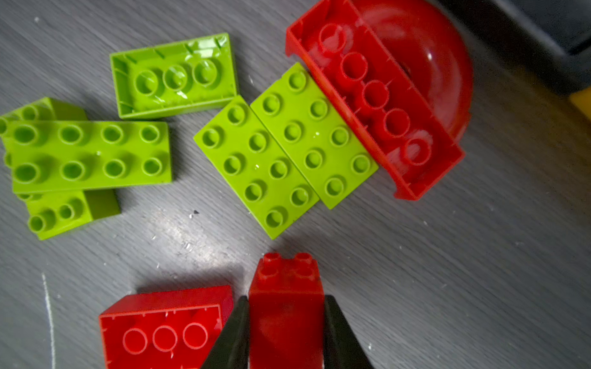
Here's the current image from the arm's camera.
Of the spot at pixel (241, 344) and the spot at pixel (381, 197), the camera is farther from the spot at pixel (381, 197).
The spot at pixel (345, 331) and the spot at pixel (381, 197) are 0.076m apart.
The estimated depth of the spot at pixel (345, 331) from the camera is 0.071m.
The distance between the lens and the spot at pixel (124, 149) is 0.108m.
